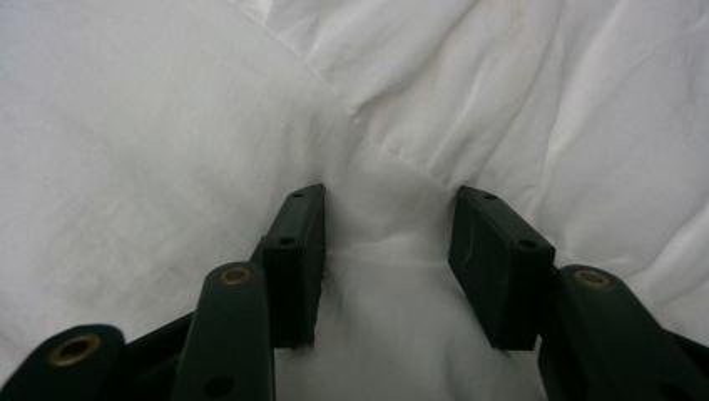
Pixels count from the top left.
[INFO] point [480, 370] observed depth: 3.8 in
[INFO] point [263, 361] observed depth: 2.0 in
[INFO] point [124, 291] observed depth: 4.7 in
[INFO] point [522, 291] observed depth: 2.9 in
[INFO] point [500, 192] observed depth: 4.9 in
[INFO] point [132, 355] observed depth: 2.4 in
